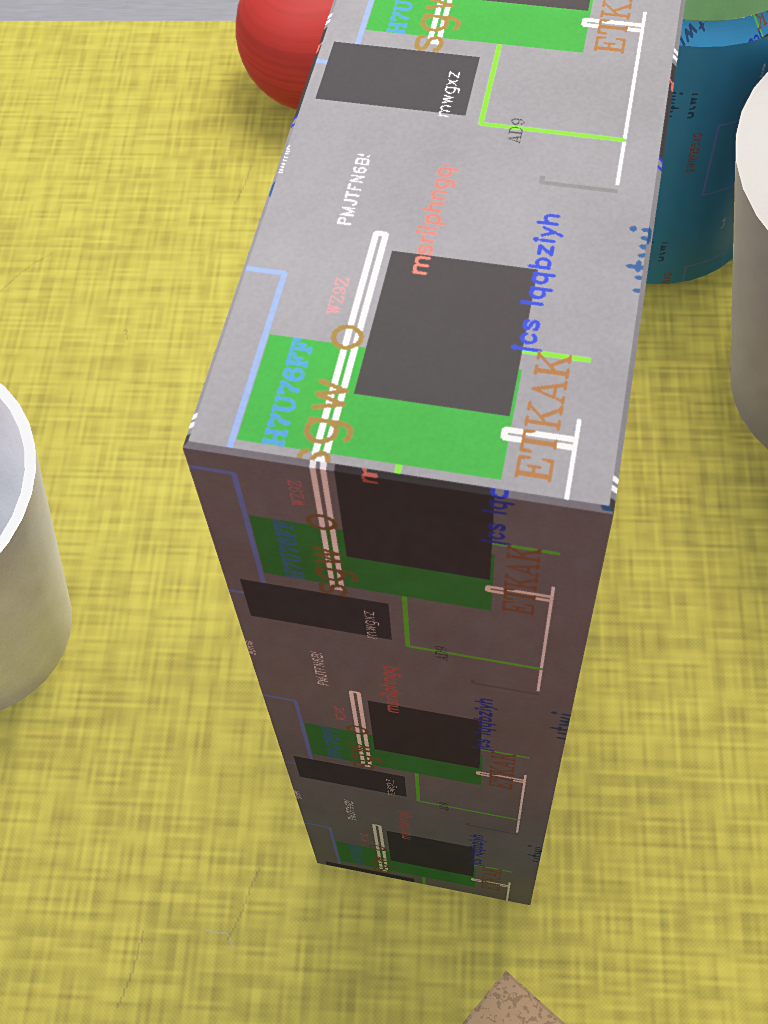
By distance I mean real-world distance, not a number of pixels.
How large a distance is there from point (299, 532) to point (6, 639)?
0.196 metres

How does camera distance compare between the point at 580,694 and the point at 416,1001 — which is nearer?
the point at 416,1001

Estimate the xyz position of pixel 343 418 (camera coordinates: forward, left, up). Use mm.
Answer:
(192, 6, 14)

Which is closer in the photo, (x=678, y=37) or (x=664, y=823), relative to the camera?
(x=678, y=37)

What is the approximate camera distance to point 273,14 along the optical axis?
1.639 feet

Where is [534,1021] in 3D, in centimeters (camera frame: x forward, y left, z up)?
(27.9, -3.2, -10.9)

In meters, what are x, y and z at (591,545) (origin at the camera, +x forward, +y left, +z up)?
(0.192, -0.031, -0.005)

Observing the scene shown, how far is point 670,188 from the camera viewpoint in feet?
1.447

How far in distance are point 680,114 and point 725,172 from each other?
3.4 centimetres

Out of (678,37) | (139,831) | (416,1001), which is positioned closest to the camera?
(678,37)

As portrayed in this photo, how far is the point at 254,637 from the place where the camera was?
0.248m

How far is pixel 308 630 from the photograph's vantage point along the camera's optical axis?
0.240 metres

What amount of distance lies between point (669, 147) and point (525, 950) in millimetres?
255

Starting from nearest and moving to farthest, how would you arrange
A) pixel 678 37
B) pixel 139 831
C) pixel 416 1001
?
pixel 678 37
pixel 416 1001
pixel 139 831

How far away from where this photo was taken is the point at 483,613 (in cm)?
21.9

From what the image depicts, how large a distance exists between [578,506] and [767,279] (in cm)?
22.1

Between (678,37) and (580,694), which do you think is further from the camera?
(580,694)

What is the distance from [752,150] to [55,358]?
0.258m

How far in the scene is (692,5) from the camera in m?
0.382

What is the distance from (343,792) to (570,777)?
10.1 centimetres

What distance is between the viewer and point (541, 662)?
0.758 feet

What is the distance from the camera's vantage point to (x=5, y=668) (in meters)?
0.390

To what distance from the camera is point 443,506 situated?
0.627 ft
